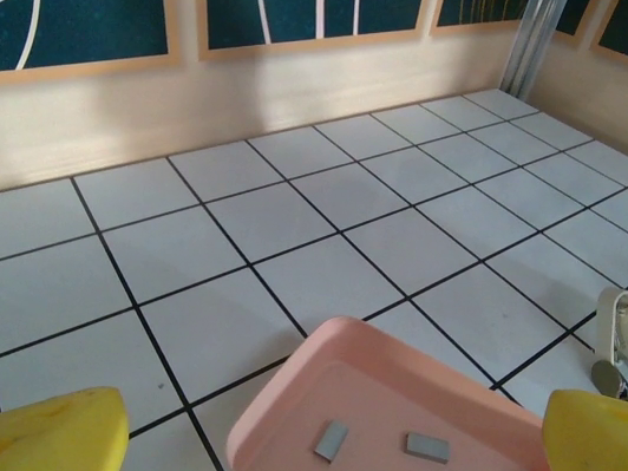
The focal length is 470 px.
range to the pink tray at (283,387) - 29.6 cm
pixel (321,410) → the pink tray at (283,387) length - 3.5 cm
nearer item, pixel (450,445) vs pixel (306,194) - pixel (450,445)
more remote of pixel (573,423) and pixel (443,26) - pixel (443,26)
depth of pixel (321,410) - 31.2 cm
pixel (424,334) vs pixel (536,427) farther - pixel (424,334)
